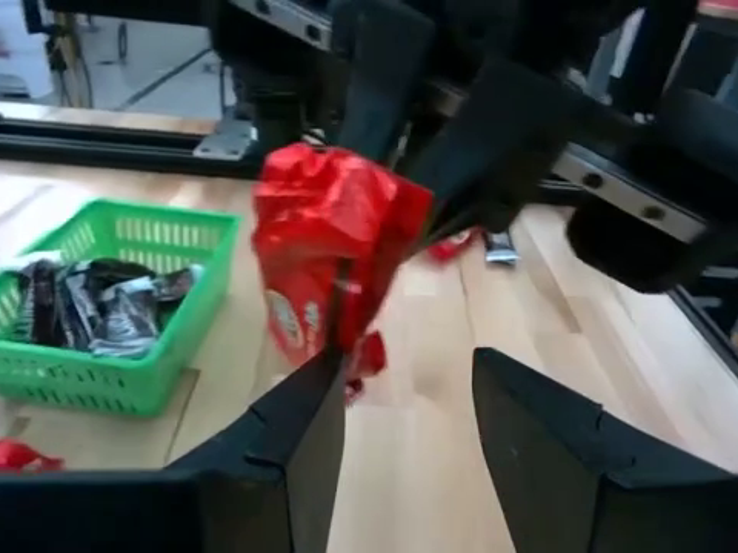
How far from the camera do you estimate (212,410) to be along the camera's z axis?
0.279 meters

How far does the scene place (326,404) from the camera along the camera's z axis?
0.079 meters

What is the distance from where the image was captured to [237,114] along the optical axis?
624 millimetres

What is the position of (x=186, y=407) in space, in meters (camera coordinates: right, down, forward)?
(-0.103, 0.074, 0.279)

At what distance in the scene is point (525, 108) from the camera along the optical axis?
0.416ft

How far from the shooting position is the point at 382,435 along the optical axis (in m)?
0.277

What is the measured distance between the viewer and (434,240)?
0.498 feet

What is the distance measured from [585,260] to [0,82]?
13.150 feet

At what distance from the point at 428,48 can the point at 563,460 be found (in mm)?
107

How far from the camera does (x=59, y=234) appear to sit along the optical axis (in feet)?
1.037

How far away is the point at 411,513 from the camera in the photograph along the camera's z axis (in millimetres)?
240

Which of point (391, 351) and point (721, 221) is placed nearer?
point (721, 221)

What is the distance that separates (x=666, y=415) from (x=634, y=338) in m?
0.076

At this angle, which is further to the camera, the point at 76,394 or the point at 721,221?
the point at 76,394

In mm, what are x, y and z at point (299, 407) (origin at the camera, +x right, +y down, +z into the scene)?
(-11, 20, 75)

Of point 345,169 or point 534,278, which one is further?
point 534,278

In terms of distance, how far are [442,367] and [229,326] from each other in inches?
5.73

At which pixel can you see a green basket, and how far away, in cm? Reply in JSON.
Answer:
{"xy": [85, 315], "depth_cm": 26.9}
